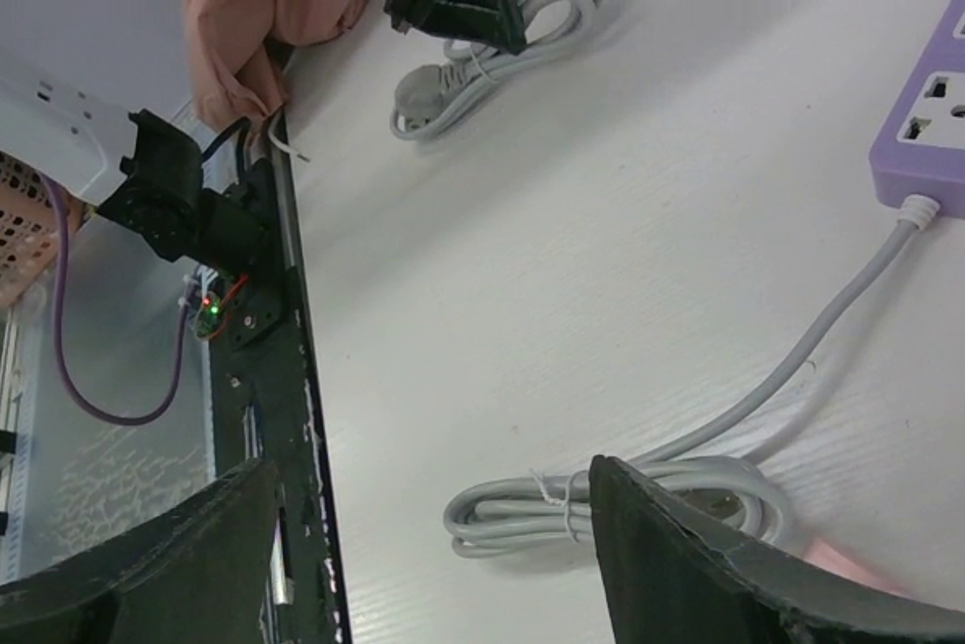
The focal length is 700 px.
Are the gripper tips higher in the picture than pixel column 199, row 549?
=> Yes
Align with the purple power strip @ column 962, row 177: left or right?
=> Right
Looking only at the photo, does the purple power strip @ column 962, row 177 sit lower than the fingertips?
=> No
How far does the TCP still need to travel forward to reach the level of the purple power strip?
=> 0.162 metres
